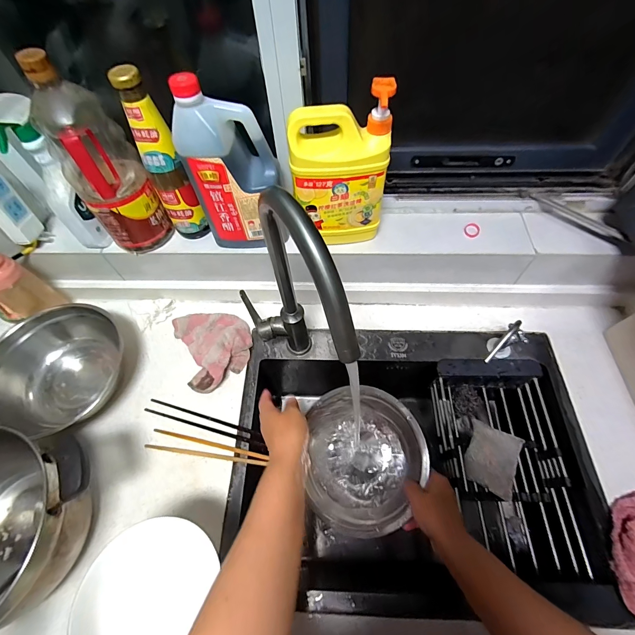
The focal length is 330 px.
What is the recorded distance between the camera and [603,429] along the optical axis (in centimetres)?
54.5

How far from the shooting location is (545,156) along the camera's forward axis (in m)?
0.602

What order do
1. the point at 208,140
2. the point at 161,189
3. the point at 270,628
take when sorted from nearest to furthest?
the point at 270,628
the point at 208,140
the point at 161,189

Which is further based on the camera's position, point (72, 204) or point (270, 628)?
point (72, 204)

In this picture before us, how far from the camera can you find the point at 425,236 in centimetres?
62.0

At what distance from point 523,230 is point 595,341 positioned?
0.826ft

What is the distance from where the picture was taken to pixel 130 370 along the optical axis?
0.623m

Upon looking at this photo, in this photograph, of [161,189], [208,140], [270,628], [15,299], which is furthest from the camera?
[15,299]

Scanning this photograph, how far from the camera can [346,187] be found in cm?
49.4

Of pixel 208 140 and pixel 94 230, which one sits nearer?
pixel 208 140

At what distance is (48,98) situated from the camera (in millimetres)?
417

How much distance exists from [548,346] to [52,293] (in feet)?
3.155

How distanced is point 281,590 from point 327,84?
64.3cm

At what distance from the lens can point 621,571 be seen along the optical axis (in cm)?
44.3

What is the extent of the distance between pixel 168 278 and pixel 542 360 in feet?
2.468

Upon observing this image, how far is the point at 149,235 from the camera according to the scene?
0.594 metres

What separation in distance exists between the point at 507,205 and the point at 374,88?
1.168 feet

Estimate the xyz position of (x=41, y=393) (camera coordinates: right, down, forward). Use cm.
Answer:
(-50.1, 13.8, 60.4)

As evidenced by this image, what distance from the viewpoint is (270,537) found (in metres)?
0.316

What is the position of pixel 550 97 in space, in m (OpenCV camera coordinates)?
(0.381, -0.359, 0.543)

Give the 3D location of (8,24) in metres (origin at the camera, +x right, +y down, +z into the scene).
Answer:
(-1.326, -1.258, 1.428)

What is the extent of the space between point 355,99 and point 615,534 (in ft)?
2.456

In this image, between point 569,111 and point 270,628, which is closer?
point 270,628
